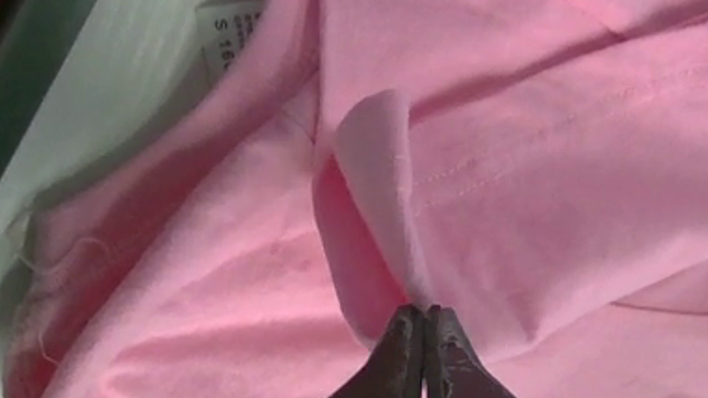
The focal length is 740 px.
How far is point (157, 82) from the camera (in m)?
0.17
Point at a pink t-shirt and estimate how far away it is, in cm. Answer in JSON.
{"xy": [558, 90], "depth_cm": 20.8}
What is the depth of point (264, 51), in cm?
16.6
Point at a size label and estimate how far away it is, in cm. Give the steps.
Location: (227, 25)
Opposite edges: (230, 2), (230, 64)
Span in the image = 64 - 2 = 62 px
Actual span: about 1.4 cm
Distance = focal length * actual span / span in the image = 740 * 1.4 / 62 = 16.7 cm
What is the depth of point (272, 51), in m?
0.17
